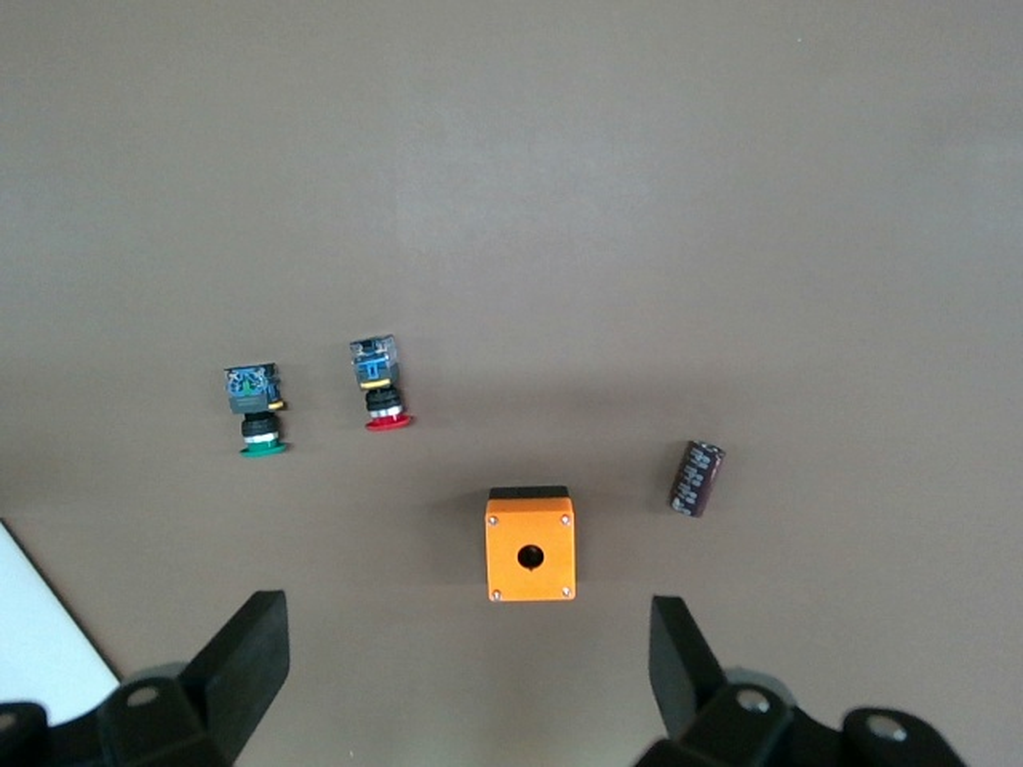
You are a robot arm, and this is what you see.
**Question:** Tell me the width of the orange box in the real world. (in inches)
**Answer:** Around 2.8 inches, I'd say.

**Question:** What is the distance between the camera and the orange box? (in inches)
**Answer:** Somewhere near 19.8 inches.

